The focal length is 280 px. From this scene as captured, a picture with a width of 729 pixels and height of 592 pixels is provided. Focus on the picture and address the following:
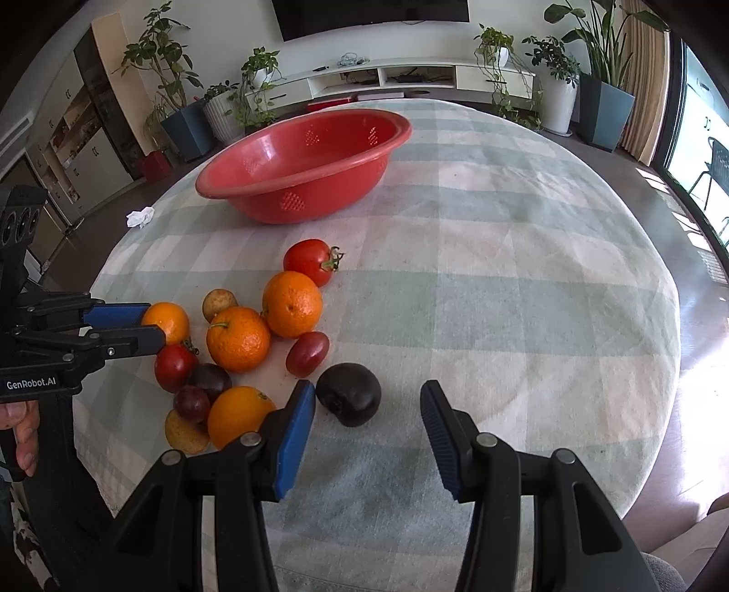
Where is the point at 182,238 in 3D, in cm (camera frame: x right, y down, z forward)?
(-20.3, -8.7, 25.3)

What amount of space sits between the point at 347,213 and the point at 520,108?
2031mm

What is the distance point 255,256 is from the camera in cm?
21.1

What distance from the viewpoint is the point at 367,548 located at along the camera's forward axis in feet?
0.303

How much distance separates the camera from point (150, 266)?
0.239 metres

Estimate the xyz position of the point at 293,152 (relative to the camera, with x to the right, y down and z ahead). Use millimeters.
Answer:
(-83, -190, 275)

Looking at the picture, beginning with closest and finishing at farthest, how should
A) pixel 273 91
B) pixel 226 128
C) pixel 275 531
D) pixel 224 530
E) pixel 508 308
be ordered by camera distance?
1. pixel 224 530
2. pixel 275 531
3. pixel 508 308
4. pixel 273 91
5. pixel 226 128

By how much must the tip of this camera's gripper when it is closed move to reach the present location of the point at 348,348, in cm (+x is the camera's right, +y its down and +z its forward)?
(-1.1, -1.9, 2.5)

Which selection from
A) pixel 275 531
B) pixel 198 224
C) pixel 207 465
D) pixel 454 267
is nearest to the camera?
pixel 207 465

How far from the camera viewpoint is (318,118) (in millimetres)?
255

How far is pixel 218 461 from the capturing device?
0.063 m

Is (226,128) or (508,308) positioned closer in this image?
(508,308)

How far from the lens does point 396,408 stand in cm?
13.1

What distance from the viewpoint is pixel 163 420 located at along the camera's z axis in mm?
141

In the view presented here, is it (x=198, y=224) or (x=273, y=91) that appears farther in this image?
(x=273, y=91)

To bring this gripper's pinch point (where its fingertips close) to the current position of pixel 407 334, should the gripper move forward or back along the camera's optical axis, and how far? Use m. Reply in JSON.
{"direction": "forward", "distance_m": 0.023}

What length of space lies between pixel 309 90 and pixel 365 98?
40.2 centimetres

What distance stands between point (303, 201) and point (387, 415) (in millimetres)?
148

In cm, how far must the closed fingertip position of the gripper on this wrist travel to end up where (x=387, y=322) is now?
4.6

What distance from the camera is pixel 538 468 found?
63mm

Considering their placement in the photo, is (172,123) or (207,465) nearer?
(207,465)

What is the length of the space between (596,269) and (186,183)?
535 millimetres

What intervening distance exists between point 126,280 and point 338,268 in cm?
26.9

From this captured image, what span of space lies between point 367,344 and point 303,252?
2.65 inches

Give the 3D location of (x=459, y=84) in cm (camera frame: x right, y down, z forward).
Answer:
(59.5, -146.3, 123.3)

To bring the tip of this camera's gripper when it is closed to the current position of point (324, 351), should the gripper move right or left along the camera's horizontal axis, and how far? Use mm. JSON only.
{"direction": "left", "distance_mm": 23}

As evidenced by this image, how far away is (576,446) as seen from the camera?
100 millimetres
